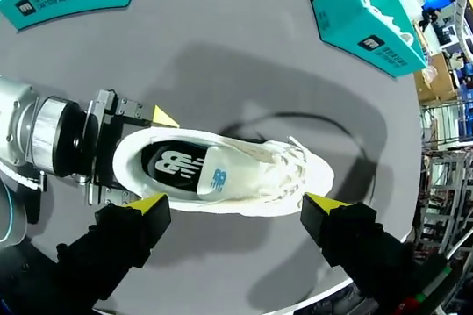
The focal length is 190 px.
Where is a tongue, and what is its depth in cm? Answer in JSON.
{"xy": [230, 174], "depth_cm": 17.8}
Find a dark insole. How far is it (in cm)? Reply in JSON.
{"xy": [174, 162], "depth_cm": 20.7}
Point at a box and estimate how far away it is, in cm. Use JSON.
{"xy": [349, 25], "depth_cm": 26.6}
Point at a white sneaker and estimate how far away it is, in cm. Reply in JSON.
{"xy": [209, 173], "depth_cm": 17.8}
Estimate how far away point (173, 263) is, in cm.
22.6
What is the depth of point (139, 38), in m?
0.248
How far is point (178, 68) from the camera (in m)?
0.261
